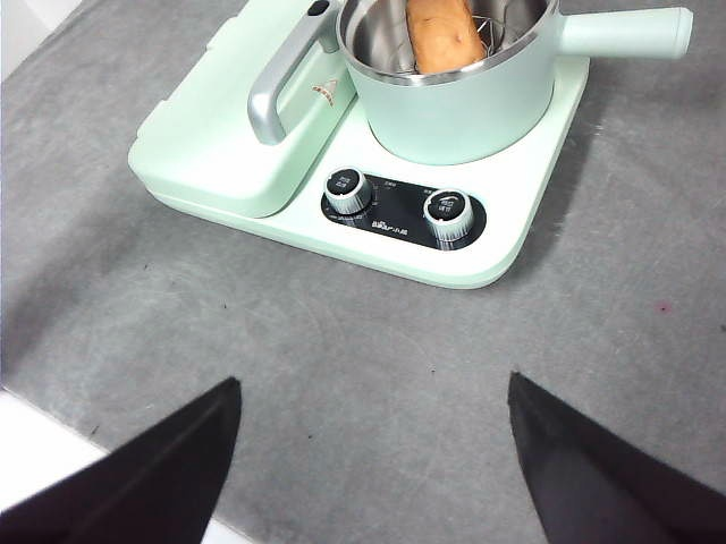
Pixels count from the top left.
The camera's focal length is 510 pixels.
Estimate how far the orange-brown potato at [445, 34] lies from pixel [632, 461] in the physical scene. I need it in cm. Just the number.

33.8

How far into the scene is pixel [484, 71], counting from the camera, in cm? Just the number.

32.9

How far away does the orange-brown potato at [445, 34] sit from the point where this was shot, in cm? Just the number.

35.8

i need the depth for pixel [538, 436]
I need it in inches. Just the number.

4.0

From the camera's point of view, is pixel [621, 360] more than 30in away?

No.

